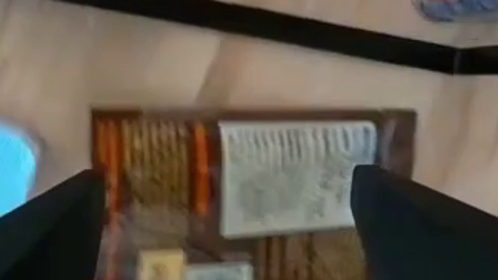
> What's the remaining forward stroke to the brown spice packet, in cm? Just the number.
5.6
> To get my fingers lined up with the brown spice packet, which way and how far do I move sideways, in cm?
right 1.2
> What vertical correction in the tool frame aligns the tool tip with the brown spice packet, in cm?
down 3.8
